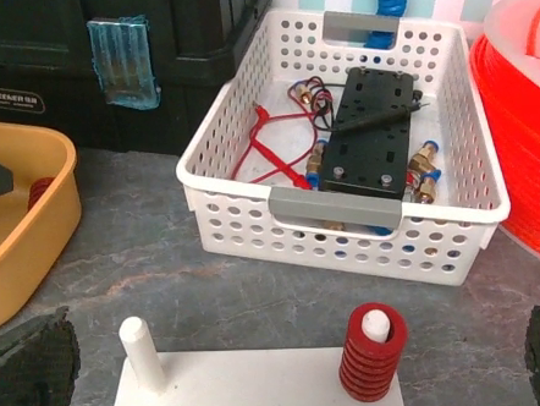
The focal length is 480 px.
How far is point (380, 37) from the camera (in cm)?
50.2
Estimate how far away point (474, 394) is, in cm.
27.6
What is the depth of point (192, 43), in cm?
34.5
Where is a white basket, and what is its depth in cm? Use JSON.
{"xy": [435, 245], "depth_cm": 30.3}
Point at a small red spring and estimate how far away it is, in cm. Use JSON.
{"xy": [369, 362], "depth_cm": 23.2}
